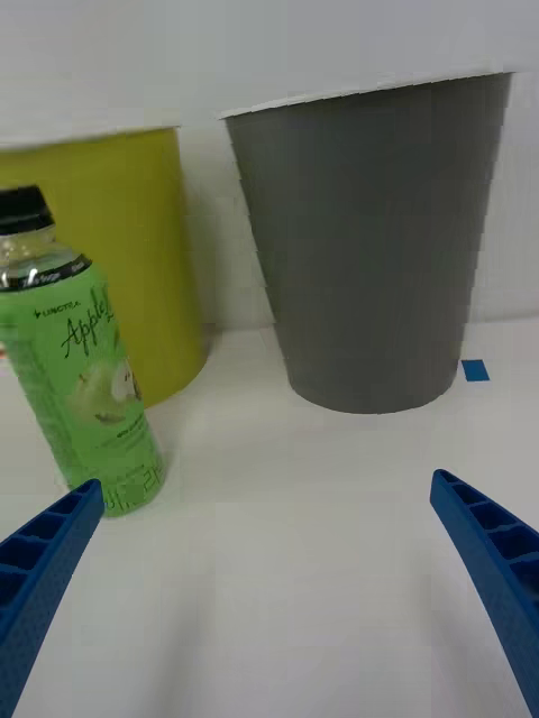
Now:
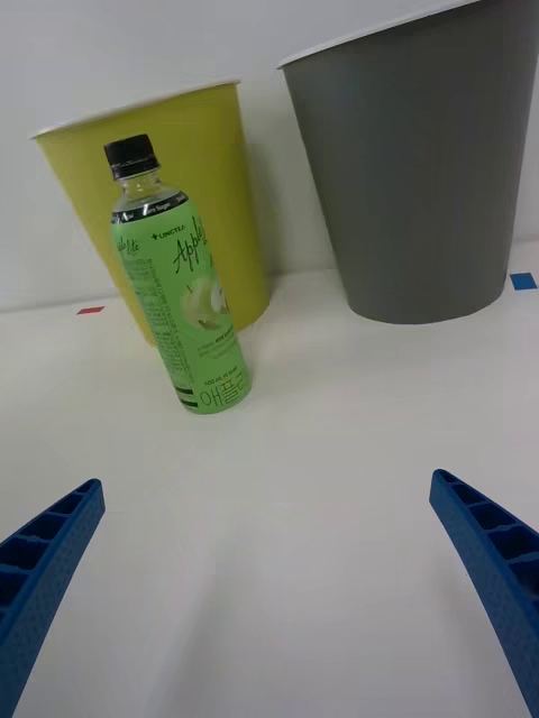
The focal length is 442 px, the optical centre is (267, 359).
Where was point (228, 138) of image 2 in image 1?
[161, 188]
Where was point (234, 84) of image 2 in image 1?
[172, 129]
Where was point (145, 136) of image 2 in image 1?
[36, 188]
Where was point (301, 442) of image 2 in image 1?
[211, 574]
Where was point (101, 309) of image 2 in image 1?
hidden
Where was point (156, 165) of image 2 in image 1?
[50, 223]
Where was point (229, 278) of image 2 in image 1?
[154, 343]
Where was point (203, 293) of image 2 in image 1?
[102, 381]
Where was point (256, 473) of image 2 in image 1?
[148, 621]
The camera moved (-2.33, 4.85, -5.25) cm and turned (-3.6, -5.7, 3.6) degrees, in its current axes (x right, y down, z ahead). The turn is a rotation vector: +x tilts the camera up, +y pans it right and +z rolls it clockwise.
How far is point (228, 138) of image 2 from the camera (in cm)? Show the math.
In image 1: (161, 188)
Lens distortion: small
With the camera's turn undone = (161, 188) rotated by (3.6, 5.7, -3.6) degrees = (193, 165)
Disparity in x = 193 - 228 = -35 px
Pixels from centre = 193 - 267 = -74 px
Depth = (focal length × move right - pixels from centre × move ahead) / disparity = (442 × (-2.33) - (-74) × (-5.25)) / (-35) = (-1029.86 - 388.5) / (-35) = -1418.36 / (-35) = 40.5 cm
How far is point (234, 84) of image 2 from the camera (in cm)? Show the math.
In image 1: (172, 129)
Lens distortion: small
With the camera's turn undone = (172, 129) rotated by (3.6, 5.7, -3.6) degrees = (199, 102)
Disparity in x = 199 - 234 = -35 px
Pixels from centre = 199 - 267 = -68 px
Depth = (focal length × move right - pixels from centre × move ahead) / disparity = (442 × (-2.33) - (-68) × (-5.25)) / (-35) = (-1029.86 - 357) / (-35) = -1386.86 / (-35) = 39.6 cm
